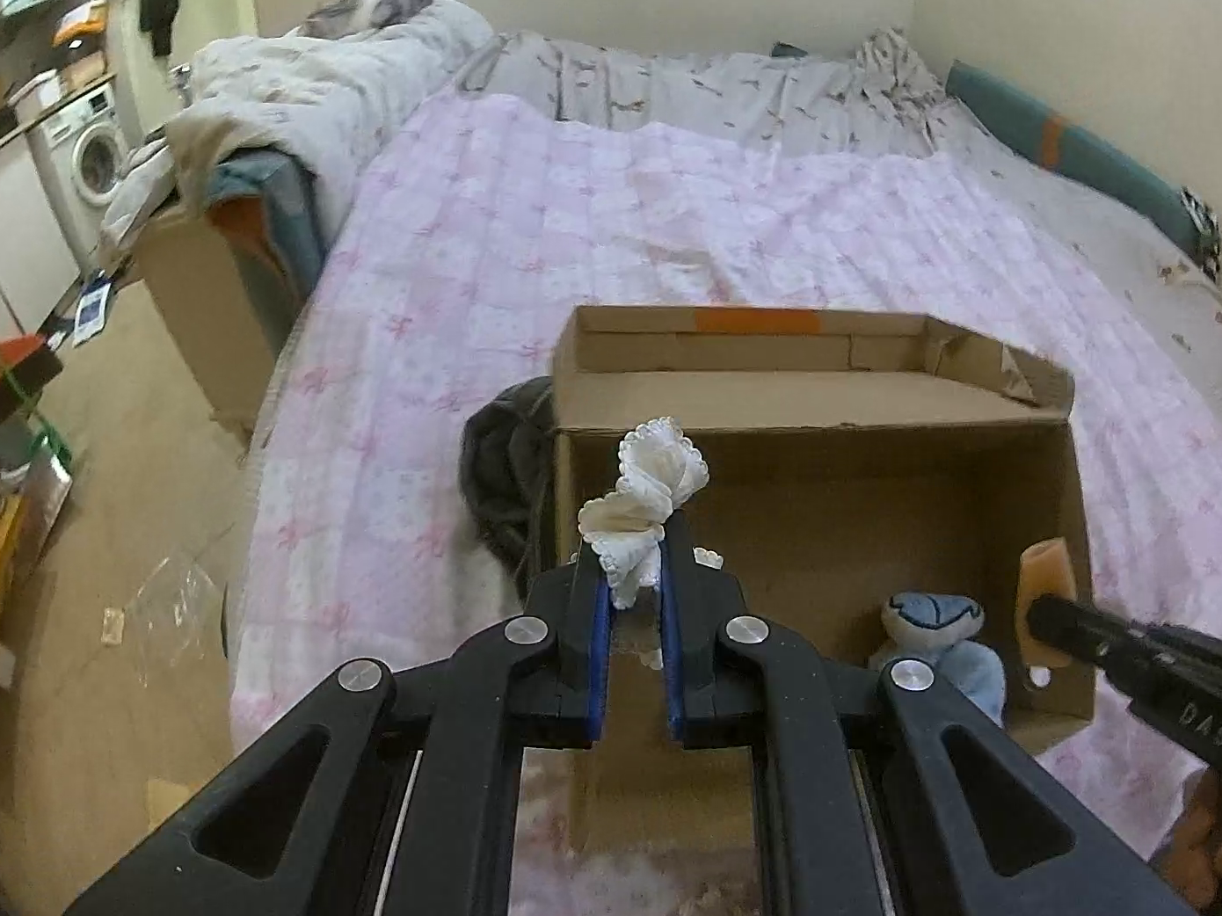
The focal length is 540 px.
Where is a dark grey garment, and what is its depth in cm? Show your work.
Pixel: (503, 478)
Endpoints: (507, 389), (508, 578)
Apparent size = √((508 - 507)² + (578 - 389)²) = 189 px
Actual size ≈ 12.1 cm
Depth = focal length · actual size / apparent size = 540 · 12.1 / 189 = 34.6 cm
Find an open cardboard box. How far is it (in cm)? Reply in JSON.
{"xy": [815, 399], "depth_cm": 27.0}
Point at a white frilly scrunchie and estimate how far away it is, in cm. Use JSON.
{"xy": [643, 505], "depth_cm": 11.1}
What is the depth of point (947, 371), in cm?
36.8
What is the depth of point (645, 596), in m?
0.105
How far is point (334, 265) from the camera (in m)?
0.440
